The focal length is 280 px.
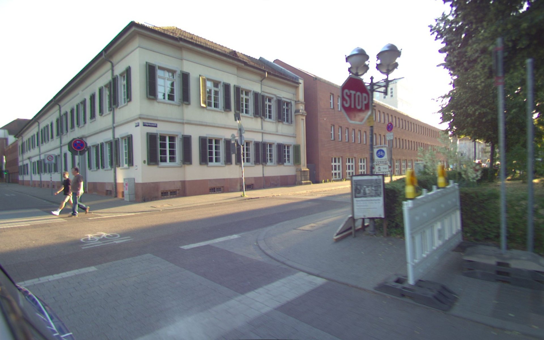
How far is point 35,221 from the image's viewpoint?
9192 millimetres

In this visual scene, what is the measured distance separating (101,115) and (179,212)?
11.8 meters

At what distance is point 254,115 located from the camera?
20.0 metres

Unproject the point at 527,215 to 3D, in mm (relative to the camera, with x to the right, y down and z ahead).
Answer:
(4172, 729, 4540)

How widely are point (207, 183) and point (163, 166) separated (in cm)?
285

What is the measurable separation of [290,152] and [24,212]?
17161 mm

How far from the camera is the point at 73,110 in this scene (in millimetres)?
23657

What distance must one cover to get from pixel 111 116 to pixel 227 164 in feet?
24.2

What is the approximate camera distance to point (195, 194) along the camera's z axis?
53.0 ft

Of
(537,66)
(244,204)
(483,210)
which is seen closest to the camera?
(537,66)

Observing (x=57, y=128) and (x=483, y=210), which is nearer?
(x=483, y=210)

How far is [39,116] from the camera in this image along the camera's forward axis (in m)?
32.4

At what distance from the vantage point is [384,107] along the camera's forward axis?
3787 cm

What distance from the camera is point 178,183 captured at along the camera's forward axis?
613 inches

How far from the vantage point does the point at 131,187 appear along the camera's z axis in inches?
570

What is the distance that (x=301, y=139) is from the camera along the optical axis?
77.6ft

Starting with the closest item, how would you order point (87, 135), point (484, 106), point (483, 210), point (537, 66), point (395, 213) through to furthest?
1. point (537, 66)
2. point (483, 210)
3. point (395, 213)
4. point (484, 106)
5. point (87, 135)

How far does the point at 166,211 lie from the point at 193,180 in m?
5.19

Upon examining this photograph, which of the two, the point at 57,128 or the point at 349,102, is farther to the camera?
the point at 57,128

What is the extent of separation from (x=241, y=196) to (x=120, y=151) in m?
7.31

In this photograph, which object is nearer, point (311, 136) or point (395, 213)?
point (395, 213)

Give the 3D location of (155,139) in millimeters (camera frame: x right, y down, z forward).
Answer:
(-5760, -1498, 14573)

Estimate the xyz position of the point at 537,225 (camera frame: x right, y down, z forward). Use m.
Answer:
(3.94, 0.81, 4.13)
